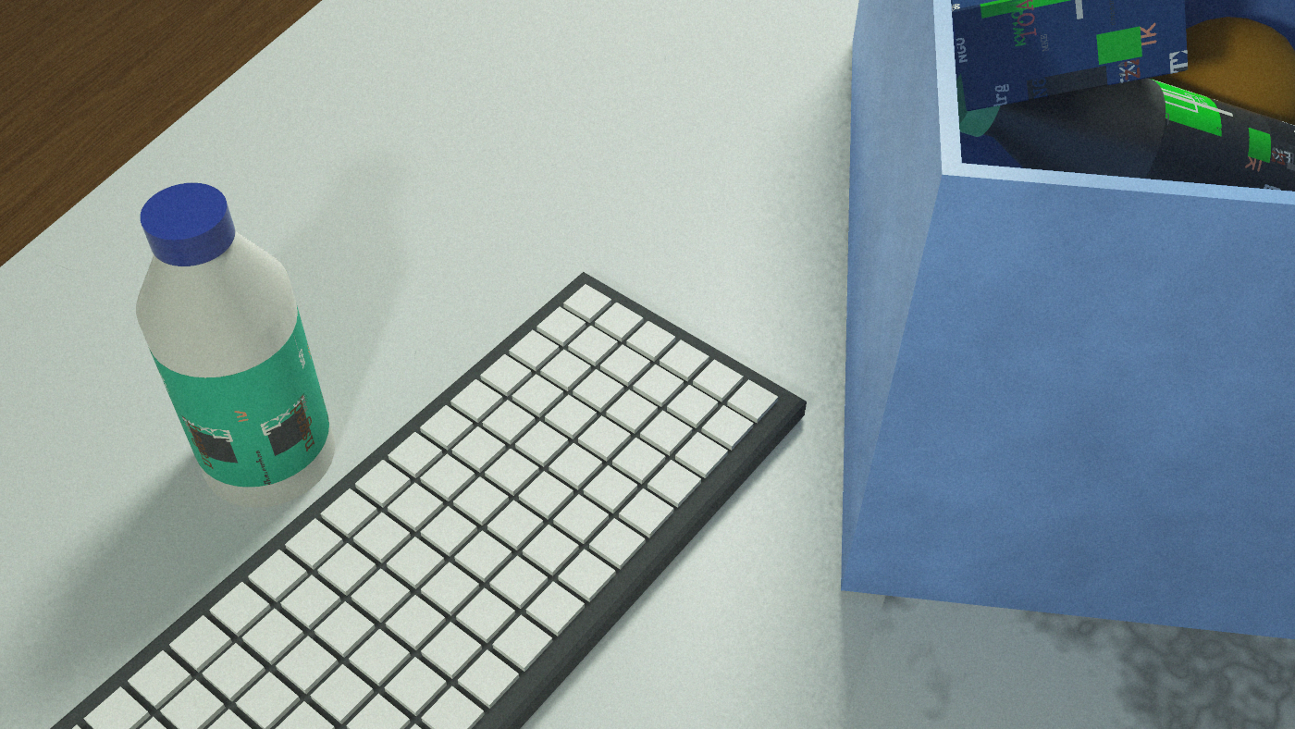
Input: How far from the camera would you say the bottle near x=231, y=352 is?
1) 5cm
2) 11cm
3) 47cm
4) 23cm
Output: 3)
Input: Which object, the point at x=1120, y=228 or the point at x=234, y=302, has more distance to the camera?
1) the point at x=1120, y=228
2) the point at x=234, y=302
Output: 2)
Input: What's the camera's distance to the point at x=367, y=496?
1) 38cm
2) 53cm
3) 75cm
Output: 2)
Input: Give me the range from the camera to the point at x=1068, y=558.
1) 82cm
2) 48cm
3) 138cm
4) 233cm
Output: 2)
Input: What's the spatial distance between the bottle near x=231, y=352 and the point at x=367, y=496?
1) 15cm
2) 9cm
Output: 2)
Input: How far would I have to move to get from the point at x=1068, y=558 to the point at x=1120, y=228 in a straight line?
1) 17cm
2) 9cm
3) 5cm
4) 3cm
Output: 1)
